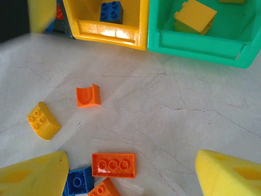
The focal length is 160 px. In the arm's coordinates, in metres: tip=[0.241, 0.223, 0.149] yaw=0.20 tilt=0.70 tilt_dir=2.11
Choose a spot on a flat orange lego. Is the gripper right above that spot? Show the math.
Flat orange lego: pixel (113, 165)
Spot straight below the gripper: (157, 142)
Error right in the picture ≈ -0.062 m
Error up in the picture ≈ -0.032 m
Picture right, in the arm's axes = (cos(yaw), sin(yaw)) = (cos(0.20), sin(0.20)) = (0.980, 0.199)
Picture up, in the arm's axes = (-sin(yaw), cos(yaw)) = (-0.199, 0.980)
Move = error right · picture right + error up · picture up = -0.062 · (0.980, 0.199) + (-0.032) · (-0.199, 0.980) = (-0.054, -0.044) m
New position = tip + move = (0.241, 0.223) + (-0.054, -0.044) = (0.187, 0.179) m
Distance to move = √((-0.054)² + (-0.044)²) = 0.070 m
Lined up (within 0.02 m)? 0.070 ≥ 0.02, so no
